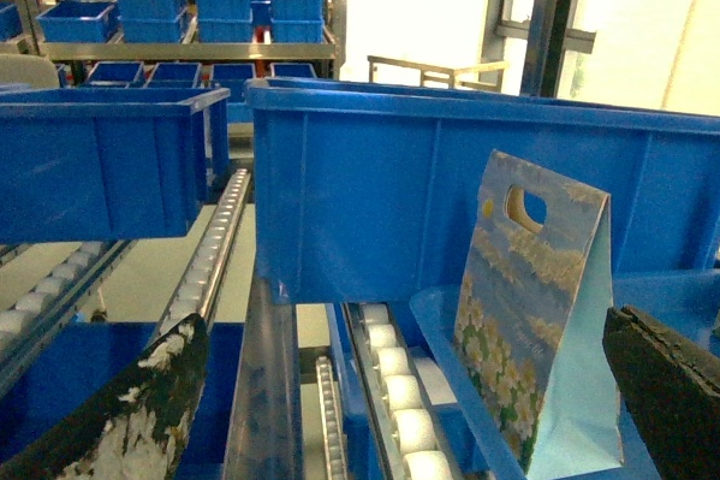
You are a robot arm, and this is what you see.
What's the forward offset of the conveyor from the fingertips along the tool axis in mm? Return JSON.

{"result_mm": 141}

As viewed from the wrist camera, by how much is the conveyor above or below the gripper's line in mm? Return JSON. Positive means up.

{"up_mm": -202}

